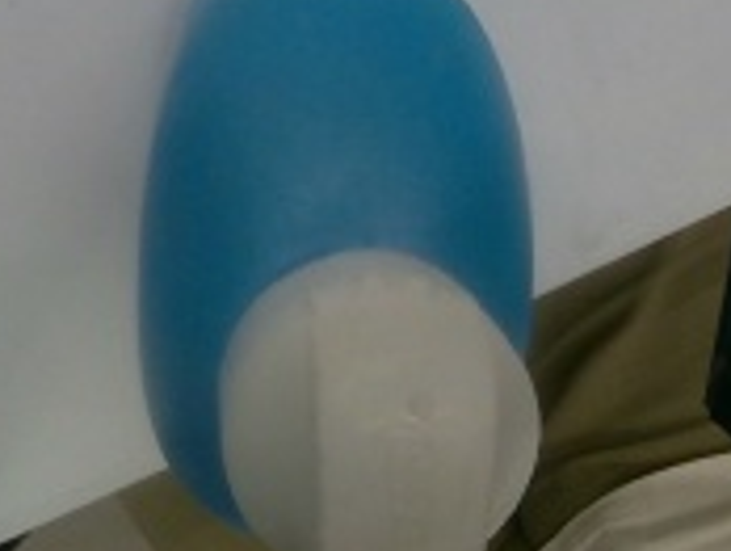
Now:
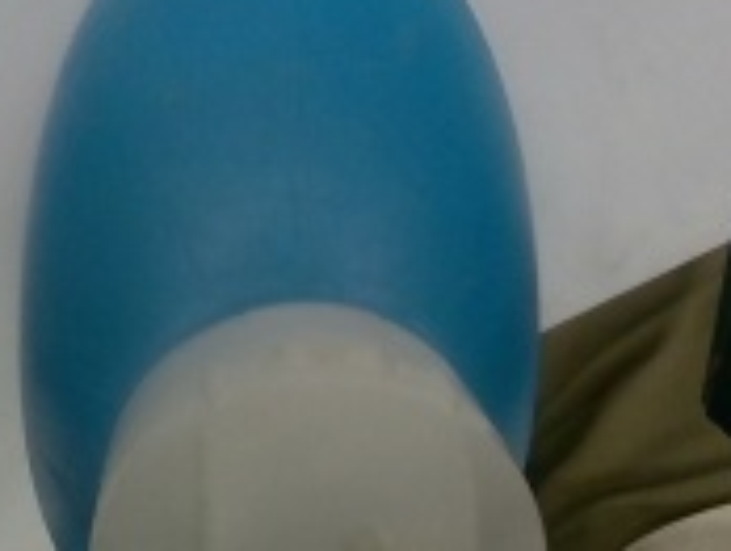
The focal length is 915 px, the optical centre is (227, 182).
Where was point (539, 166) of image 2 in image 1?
[527, 152]
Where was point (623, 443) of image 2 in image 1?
[596, 408]
